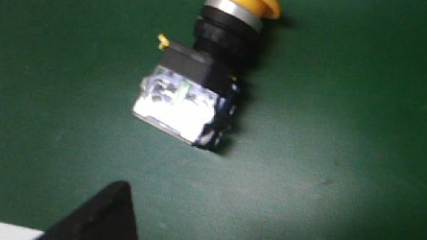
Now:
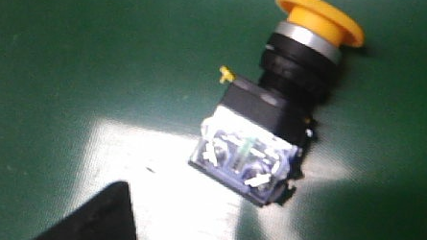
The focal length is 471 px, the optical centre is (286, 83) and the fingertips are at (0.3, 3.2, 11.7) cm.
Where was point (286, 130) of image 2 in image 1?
[213, 83]
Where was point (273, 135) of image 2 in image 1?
[202, 87]
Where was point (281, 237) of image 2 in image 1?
[216, 178]
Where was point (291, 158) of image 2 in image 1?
[215, 105]
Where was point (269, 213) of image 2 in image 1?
[205, 159]
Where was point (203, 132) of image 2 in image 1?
[144, 87]
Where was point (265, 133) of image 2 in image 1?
[195, 86]
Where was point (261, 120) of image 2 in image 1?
[192, 75]
